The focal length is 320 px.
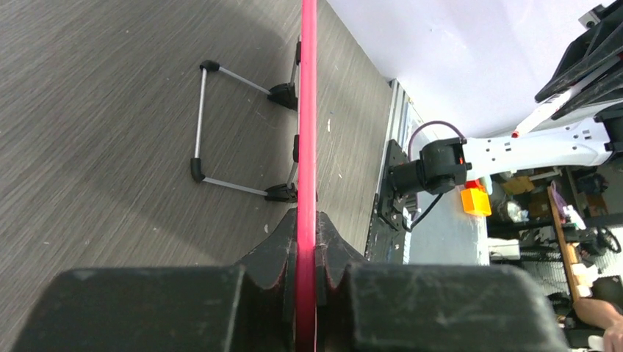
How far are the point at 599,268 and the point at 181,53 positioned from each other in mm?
3860

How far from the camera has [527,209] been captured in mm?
3396

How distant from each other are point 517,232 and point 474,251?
309.1 cm

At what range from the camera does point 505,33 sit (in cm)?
65.4

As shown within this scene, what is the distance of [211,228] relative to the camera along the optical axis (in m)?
0.33

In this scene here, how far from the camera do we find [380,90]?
0.73 metres

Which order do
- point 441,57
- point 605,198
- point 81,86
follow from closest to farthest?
point 81,86 → point 441,57 → point 605,198

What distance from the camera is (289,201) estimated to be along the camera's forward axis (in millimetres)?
424

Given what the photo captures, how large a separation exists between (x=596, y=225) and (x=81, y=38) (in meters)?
4.41

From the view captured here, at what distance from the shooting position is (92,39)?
0.30m

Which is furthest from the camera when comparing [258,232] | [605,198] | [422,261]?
[605,198]

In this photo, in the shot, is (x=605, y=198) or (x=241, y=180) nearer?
(x=241, y=180)

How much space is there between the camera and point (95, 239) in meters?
0.26

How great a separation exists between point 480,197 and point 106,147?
963mm

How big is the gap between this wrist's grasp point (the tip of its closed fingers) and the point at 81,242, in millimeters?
210

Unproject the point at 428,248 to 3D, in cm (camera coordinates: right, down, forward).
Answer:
(25.7, 15.5, 69.3)

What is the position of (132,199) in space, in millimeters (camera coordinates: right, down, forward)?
(-162, 20, 286)

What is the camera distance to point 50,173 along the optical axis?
0.25 meters

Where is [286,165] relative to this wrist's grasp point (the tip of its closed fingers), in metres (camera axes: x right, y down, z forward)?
(-0.031, -0.036, 0.293)

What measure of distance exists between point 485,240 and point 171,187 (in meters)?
1.00

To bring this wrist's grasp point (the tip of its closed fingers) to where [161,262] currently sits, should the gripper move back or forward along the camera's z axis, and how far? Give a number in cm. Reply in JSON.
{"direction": "forward", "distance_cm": 14.0}

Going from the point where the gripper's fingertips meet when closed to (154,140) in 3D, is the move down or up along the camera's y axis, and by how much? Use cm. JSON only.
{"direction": "up", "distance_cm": 5.5}

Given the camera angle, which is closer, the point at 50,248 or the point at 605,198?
the point at 50,248

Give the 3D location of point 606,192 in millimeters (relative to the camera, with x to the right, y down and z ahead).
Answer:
(3741, 183, 3979)

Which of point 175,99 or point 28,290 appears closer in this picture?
point 28,290

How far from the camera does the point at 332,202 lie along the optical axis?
1.619 ft

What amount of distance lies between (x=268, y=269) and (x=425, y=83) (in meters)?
0.82
